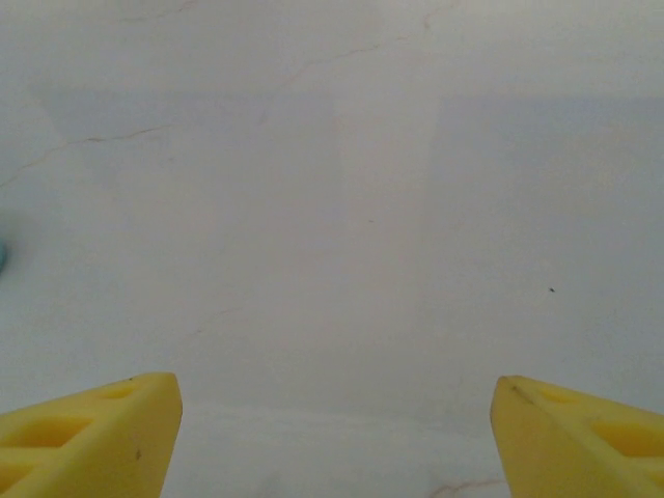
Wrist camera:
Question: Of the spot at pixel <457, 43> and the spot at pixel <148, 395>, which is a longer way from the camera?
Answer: the spot at pixel <457, 43>

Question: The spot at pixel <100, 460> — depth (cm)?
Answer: 6.4 cm

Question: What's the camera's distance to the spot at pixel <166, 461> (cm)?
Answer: 8.8 cm

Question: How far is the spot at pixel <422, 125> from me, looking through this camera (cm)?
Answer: 24.2 cm

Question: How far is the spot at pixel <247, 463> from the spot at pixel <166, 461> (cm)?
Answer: 5.8 cm

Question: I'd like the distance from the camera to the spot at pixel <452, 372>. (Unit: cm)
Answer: 15.3 cm

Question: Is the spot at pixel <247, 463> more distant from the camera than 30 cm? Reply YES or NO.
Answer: NO

